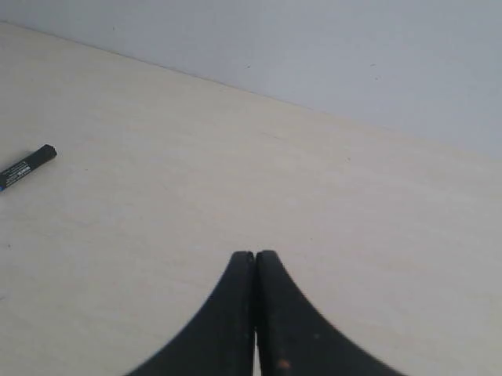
Forward distance along the approach axis, fingertips to the marker @ (28, 165)? [centimeters] A rough figure will do. Just the number.
Answer:
26
Whether the marker @ (28, 165) is to the gripper's right.
Answer:
No
